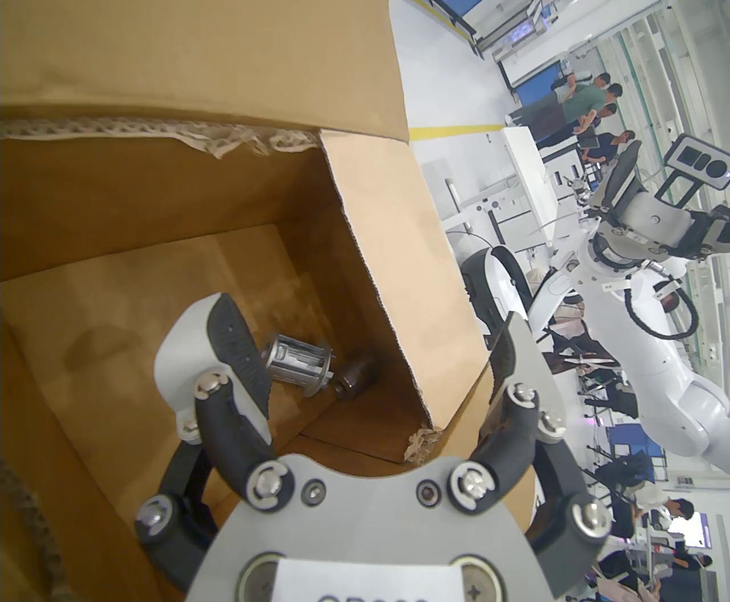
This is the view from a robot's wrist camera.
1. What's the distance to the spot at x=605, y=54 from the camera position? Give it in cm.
It's about 457.9 centimeters away.
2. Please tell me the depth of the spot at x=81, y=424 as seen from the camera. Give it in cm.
17.4 centimeters or so.
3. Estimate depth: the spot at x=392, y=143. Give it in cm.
Its depth is about 22.8 centimeters.
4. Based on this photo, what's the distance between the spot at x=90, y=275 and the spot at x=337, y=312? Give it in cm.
About 22.6 centimeters apart.
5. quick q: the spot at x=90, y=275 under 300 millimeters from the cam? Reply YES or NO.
YES.
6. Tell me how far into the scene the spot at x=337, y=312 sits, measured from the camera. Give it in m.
Close to 0.336 meters.
